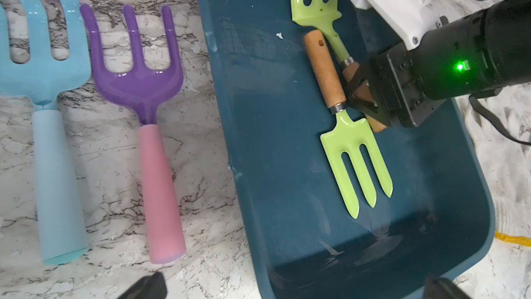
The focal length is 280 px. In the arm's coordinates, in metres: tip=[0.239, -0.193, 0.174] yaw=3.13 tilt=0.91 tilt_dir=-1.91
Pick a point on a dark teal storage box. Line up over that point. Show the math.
Dark teal storage box: pixel (269, 135)
Where the gripper would land: (219, 263)
Gap right in the image ≈ 0.038 m
Gap up in the image ≈ 0.110 m
Image right, in the arm's axes = (cos(yaw), sin(yaw)) = (cos(3.13), sin(3.13)) = (-1.000, 0.012)
Image up, in the arm's axes = (-sin(yaw), cos(yaw)) = (-0.012, -1.000)
Move = gap right × image right + gap up × image up = 0.038 × (-1.000, 0.012) + 0.110 × (-0.012, -1.000) = (-0.039, -0.110) m
Goal = tip + move = (0.239, -0.193) + (-0.039, -0.110) = (0.200, -0.303) m
Distance to move = √((-0.039)² + (-0.110)²) = 0.117 m
Lined up before the move (within 0.02 m)? 0.117 ≥ 0.02, so no
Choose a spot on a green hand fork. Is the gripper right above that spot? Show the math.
Green hand fork: pixel (356, 161)
Where the gripper would land: (219, 263)
Gap right in the image ≈ 0.137 m
Gap up in the image ≈ 0.095 m
Image right, in the arm's axes = (cos(yaw), sin(yaw)) = (cos(3.13), sin(3.13)) = (-1.000, 0.012)
Image up, in the arm's axes = (-sin(yaw), cos(yaw)) = (-0.012, -1.000)
Move = gap right × image right + gap up × image up = 0.137 × (-1.000, 0.012) + 0.095 × (-0.012, -1.000) = (-0.138, -0.093) m
Goal = tip + move = (0.239, -0.193) + (-0.138, -0.093) = (0.101, -0.286) m
Distance to move = √((-0.138)² + (-0.093)²) = 0.166 m
Lined up (within 0.02 m)? 0.166 ≥ 0.02, so no
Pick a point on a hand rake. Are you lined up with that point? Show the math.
Hand rake: pixel (314, 6)
Where the gripper would land: (219, 263)
Gap right in the image ≈ 0.082 m
Gap up in the image ≈ 0.263 m
Image right, in the arm's axes = (cos(yaw), sin(yaw)) = (cos(3.13), sin(3.13)) = (-1.000, 0.012)
Image up, in the arm's axes = (-sin(yaw), cos(yaw)) = (-0.012, -1.000)
Move = gap right × image right + gap up × image up = 0.082 × (-1.000, 0.012) + 0.263 × (-0.012, -1.000) = (-0.085, -0.262) m
Goal = tip + move = (0.239, -0.193) + (-0.085, -0.262) = (0.154, -0.455) m
Distance to move = √((-0.085)² + (-0.262)²) = 0.275 m
Lined up (within 0.02 m)? 0.275 ≥ 0.02, so no
